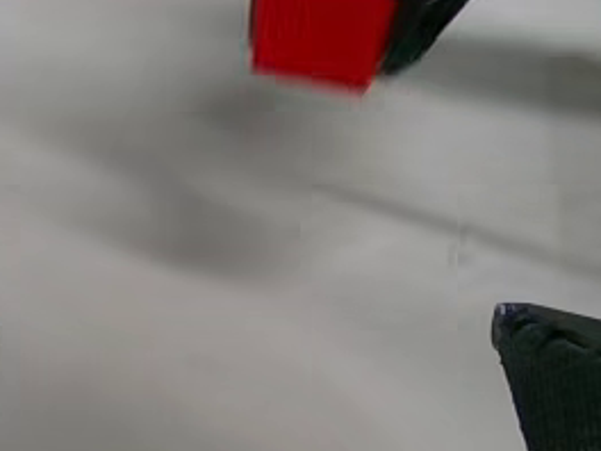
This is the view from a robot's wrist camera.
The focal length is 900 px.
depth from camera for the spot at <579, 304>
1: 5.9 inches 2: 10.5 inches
2
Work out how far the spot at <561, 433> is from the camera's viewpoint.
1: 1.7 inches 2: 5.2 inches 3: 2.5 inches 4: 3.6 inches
4
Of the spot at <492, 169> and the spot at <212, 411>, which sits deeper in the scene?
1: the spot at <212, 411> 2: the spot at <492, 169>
2
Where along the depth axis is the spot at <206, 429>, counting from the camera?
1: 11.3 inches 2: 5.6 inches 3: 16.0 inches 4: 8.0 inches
4
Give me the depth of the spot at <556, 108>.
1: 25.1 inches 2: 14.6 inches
2
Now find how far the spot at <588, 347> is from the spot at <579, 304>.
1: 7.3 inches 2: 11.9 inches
1
